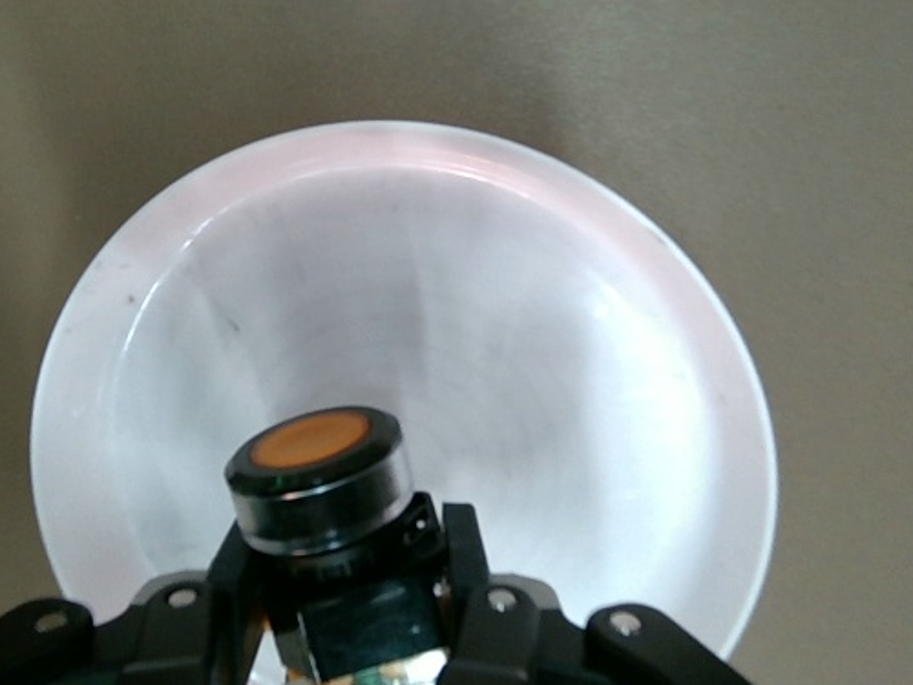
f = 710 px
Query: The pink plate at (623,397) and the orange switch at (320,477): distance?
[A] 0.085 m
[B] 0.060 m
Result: [A]
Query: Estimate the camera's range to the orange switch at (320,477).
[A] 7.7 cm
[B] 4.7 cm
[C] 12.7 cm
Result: [C]
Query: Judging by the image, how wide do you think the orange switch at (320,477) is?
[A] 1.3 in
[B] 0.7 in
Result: [A]
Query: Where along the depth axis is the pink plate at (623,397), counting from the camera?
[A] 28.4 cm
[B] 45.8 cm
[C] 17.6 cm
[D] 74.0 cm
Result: [C]
